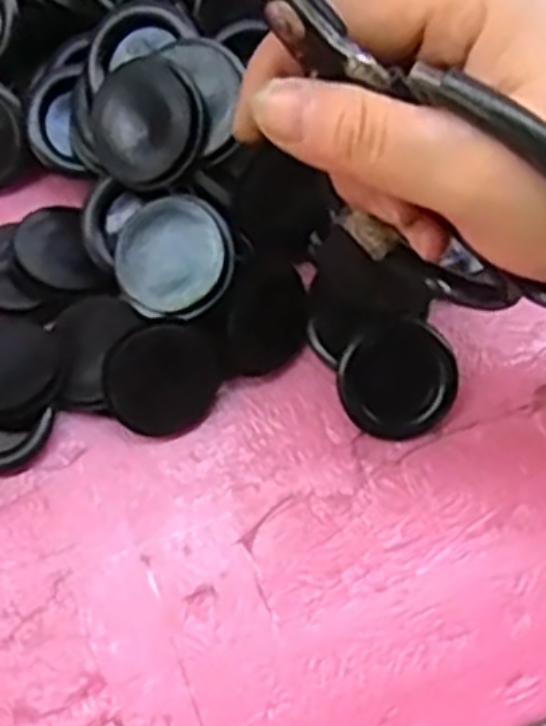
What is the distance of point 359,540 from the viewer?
0.326 m

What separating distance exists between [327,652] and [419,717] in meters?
0.036

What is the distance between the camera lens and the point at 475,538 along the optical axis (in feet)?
1.076

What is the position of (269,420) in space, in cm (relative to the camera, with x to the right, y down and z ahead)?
(-0.1, 2.1, 34.1)

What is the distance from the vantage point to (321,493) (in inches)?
13.07

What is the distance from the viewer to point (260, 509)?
329 millimetres

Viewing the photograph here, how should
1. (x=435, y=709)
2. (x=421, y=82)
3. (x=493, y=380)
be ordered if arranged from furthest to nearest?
(x=493, y=380) → (x=435, y=709) → (x=421, y=82)

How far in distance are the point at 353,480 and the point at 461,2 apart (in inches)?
6.32

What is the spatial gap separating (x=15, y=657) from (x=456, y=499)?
16.1cm

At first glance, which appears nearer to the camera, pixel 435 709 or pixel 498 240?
pixel 498 240

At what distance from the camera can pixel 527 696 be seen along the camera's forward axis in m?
0.313

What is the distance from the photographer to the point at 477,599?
0.321 metres

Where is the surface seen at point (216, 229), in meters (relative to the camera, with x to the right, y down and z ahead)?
(-0.019, -0.045, 0.321)

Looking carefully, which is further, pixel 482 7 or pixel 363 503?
pixel 363 503

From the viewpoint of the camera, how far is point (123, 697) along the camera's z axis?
0.302m

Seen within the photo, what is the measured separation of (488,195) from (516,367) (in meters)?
0.136

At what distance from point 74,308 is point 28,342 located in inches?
0.82

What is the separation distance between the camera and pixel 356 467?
33.6 cm

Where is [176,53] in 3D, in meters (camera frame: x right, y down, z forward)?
(-0.033, -0.103, 0.324)

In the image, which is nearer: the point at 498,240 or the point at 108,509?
the point at 498,240

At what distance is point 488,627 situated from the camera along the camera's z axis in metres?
0.318

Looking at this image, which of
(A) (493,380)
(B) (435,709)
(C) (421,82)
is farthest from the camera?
(A) (493,380)

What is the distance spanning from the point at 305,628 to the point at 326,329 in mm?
108
